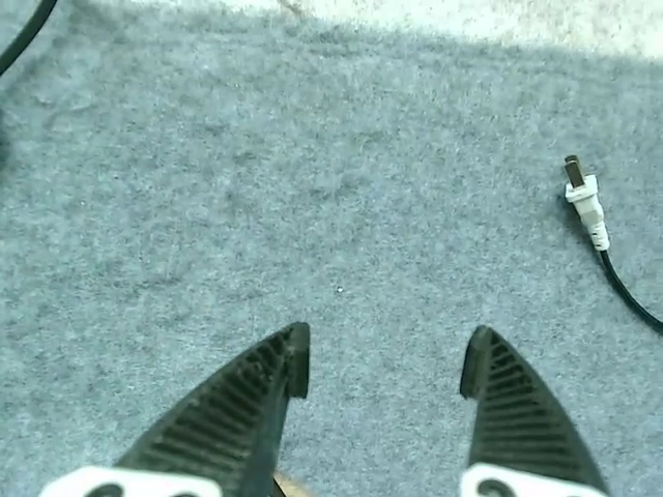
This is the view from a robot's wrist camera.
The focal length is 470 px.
<question>For the point at (139, 233) and the point at (609, 196), whose distance to the camera is larger?</question>
<answer>The point at (609, 196).</answer>
<question>More than 30 centimetres between the camera and the point at (156, 327)? Answer yes or no.</question>
<answer>No.</answer>
<question>Looking at this photo, what's the depth of the point at (520, 27), in cm? A rough figure will do. Say it as you would aloud.</question>
<answer>Twenty-five centimetres.</answer>
<question>Depth of the point at (523, 378) from the viewer, in cm? A rough figure will do. Say it as you would aloud.</question>
<answer>Ten centimetres.</answer>
<question>How far is the point at (303, 199) from where the picture was taken, in cm? A rough figure will do. Say it as you would aloud.</question>
<answer>Twenty-three centimetres.</answer>
